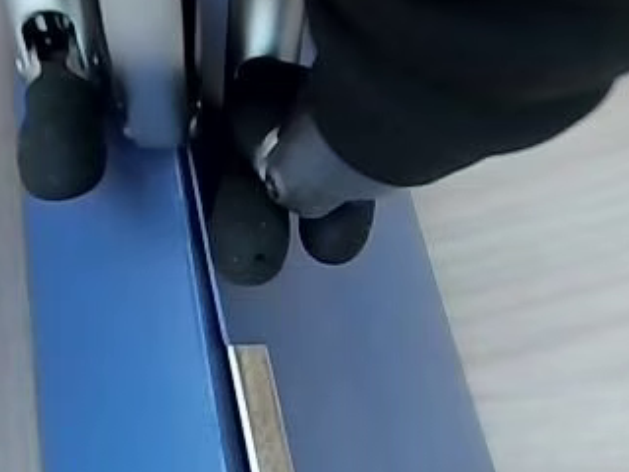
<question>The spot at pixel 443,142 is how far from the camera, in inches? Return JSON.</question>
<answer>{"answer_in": 2.9}</answer>
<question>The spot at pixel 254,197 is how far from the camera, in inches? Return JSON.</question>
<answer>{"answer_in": 4.3}</answer>
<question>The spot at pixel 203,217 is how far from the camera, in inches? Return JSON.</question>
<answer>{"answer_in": 4.7}</answer>
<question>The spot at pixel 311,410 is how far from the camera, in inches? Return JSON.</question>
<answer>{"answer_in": 5.5}</answer>
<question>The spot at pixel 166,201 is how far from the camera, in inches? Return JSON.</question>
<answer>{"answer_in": 4.7}</answer>
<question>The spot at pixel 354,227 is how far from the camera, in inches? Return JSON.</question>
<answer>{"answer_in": 4.8}</answer>
